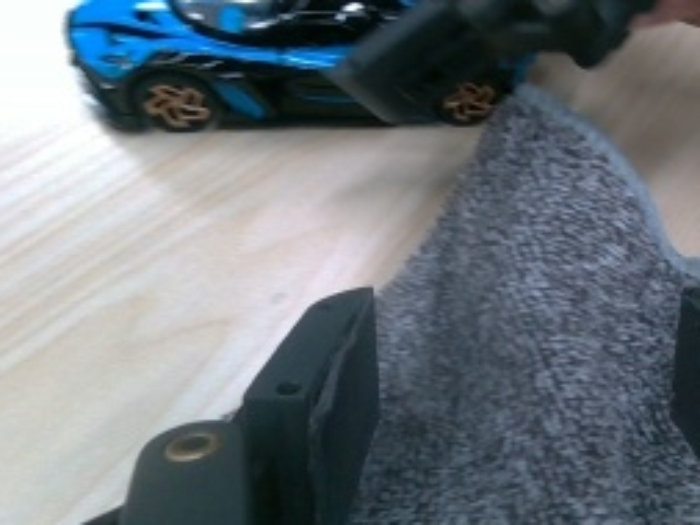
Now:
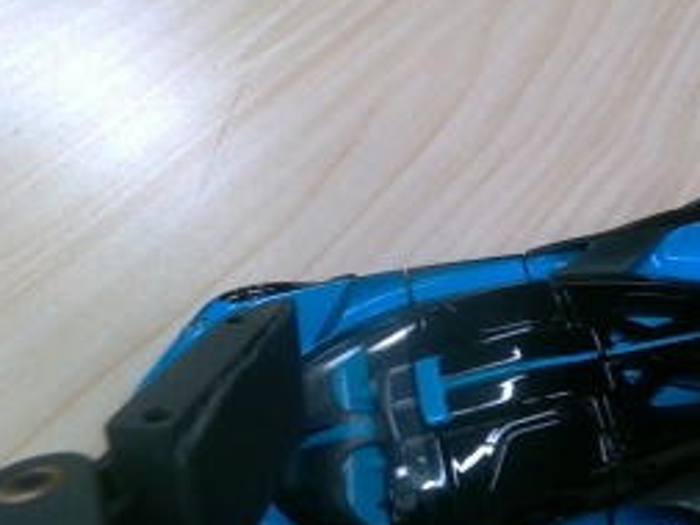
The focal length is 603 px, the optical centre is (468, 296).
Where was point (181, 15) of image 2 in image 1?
out of view
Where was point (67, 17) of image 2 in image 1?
out of view
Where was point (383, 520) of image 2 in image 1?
[237, 32]
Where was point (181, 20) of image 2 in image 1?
out of view
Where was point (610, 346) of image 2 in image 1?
out of view
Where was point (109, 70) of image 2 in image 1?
out of view
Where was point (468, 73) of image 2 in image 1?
out of view
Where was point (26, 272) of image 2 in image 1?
out of view
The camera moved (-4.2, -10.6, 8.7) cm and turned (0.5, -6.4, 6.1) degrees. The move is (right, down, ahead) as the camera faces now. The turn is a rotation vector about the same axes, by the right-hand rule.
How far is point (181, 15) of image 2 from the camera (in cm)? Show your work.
In image 1: out of view, so can't triangulate
Estimated depth ≈ 19.7 cm
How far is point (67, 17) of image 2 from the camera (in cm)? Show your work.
In image 1: out of view, so can't triangulate
Estimated depth ≈ 19.5 cm
